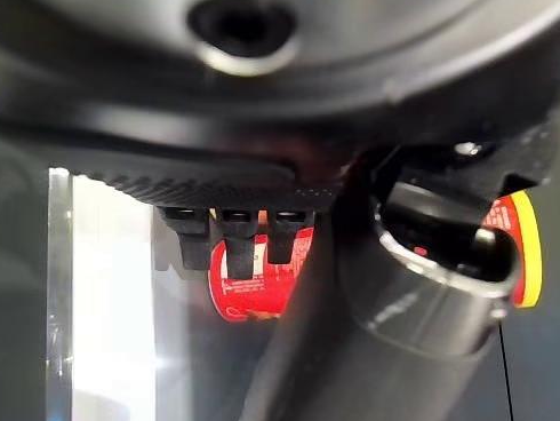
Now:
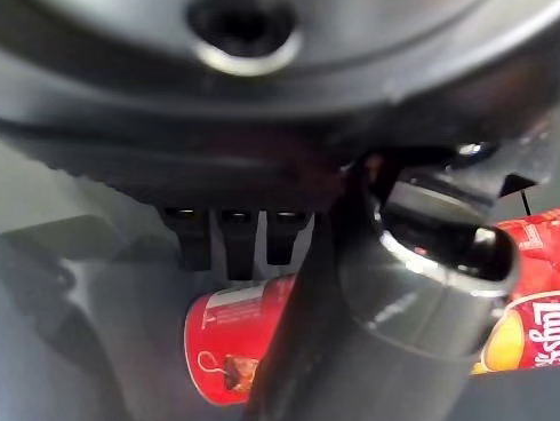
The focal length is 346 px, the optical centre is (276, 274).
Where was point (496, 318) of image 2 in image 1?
on the gripper
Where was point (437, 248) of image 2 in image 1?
on the gripper
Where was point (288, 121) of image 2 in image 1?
on the gripper
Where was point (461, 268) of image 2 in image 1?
on the gripper
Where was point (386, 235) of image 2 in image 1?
on the gripper
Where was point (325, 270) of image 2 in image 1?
on the gripper
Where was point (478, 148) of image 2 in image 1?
on the gripper
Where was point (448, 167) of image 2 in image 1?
on the gripper
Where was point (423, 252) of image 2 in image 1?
on the gripper
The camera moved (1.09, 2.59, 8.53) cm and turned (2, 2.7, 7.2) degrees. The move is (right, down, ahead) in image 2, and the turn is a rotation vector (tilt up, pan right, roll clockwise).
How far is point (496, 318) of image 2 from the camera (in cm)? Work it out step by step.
In image 1: it moves with the camera, so can't triangulate
Estimated depth ≈ 6.9 cm
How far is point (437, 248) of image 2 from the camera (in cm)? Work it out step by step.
In image 1: it moves with the camera, so can't triangulate
Estimated depth ≈ 7.5 cm
